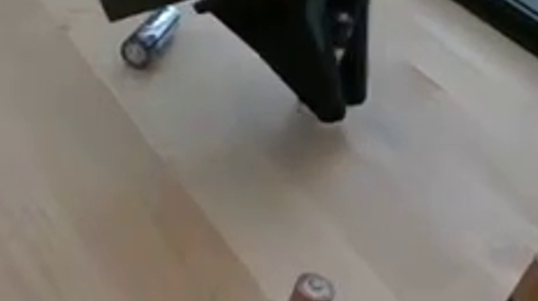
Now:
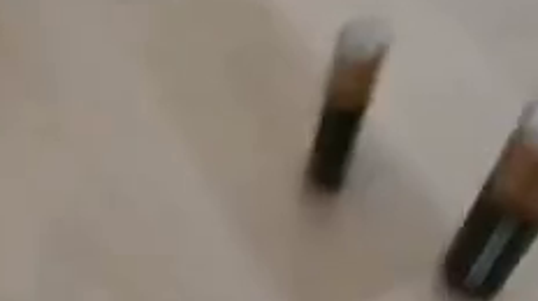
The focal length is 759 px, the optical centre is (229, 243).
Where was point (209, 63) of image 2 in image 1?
[176, 285]
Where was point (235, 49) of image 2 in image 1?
[197, 275]
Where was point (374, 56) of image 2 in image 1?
[326, 298]
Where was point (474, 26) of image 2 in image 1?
[387, 273]
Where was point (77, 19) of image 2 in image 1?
[66, 237]
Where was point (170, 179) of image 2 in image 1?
out of view
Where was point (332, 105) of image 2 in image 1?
out of view
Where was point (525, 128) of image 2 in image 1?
out of view
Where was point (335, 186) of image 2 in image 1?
out of view
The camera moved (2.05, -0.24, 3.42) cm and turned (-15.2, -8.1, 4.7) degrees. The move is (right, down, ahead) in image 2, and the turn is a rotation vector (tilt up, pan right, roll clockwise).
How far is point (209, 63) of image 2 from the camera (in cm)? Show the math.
In image 1: (176, 285)
Lens distortion: small
Corrected for the turn = (176, 285) rotated by (15.2, 8.1, -4.7) degrees = (279, 81)
Disparity in x = 279 - 209 = 70 px
Pixels from centre = 279 - 229 = 50 px
Depth = (focal length * move right - pixels from centre * move ahead) / disparity = (759 * 2.05 - 50 * 3.42) / 70 = (1555.95 - 171) / 70 = 1384.95 / 70 = 19.8 cm
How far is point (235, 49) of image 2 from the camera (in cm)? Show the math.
In image 1: (197, 275)
Lens distortion: small
Corrected for the turn = (197, 275) rotated by (15.2, 8.1, -4.7) degrees = (300, 68)
Disparity in x = 300 - 235 = 65 px
Pixels from centre = 300 - 229 = 71 px
Depth = (focal length * move right - pixels from centre * move ahead) / disparity = (759 * 2.05 - 71 * 3.42) / 65 = (1555.95 - 242.82) / 65 = 1313.13 / 65 = 20.2 cm
